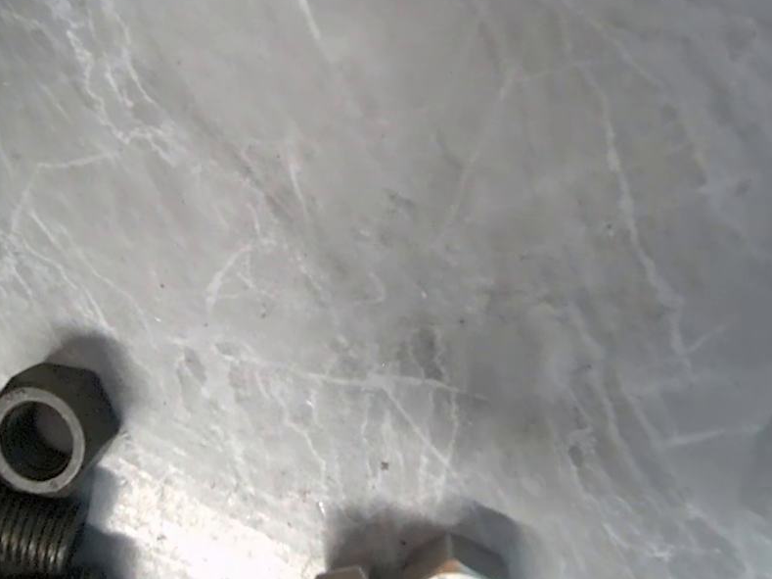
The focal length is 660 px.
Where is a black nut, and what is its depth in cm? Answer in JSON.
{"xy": [51, 422], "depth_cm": 15.1}
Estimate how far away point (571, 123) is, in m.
0.13
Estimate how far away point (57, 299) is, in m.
0.15
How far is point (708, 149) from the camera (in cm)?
12.7
